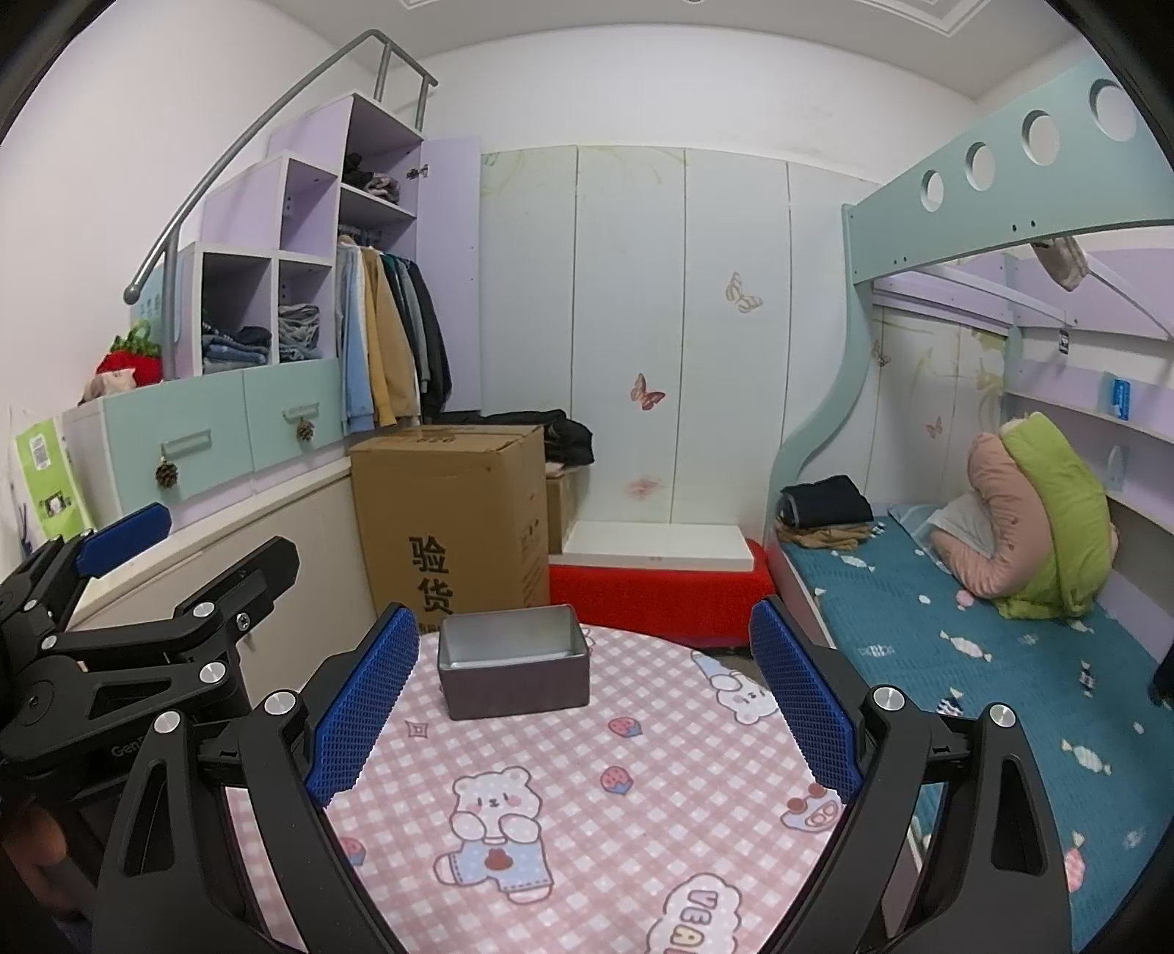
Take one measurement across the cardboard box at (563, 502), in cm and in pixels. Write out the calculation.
True size ≈ 24.8 cm
Edges: (563, 470), (563, 544)
Size in the image = 544 - 470 = 74 px
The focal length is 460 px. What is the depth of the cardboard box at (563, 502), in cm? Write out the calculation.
Distance from the camera = focal length · true size / size in the image = 460 · 24.8 / 74 = 154.2 cm
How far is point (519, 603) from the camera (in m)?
1.12
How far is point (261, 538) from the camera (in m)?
0.79
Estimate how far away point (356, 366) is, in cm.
113.8
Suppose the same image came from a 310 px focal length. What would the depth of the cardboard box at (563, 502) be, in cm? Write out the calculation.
Distance from the camera = focal length · true size / size in the image = 310 · 24.8 / 74 = 103.9 cm
